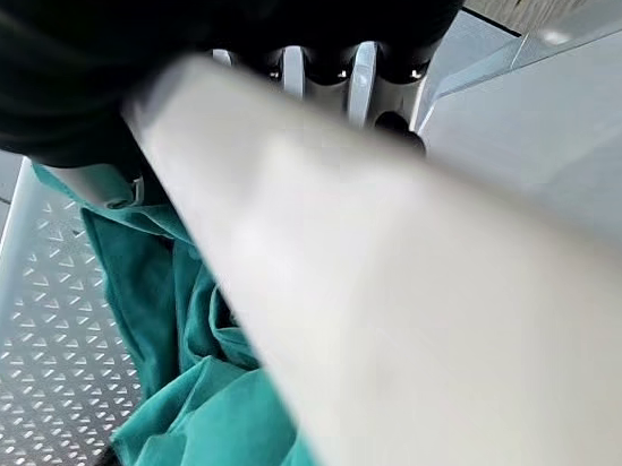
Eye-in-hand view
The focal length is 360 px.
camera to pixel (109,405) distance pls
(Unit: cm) That's 20.6 cm.
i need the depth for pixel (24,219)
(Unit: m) 0.156 m or so.
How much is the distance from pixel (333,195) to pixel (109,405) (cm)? My estimate is 22.1 cm.
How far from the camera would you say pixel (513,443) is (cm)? Looks like 5.1 cm.
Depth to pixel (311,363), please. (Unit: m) Close to 0.046 m.
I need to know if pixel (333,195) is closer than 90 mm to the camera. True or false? true
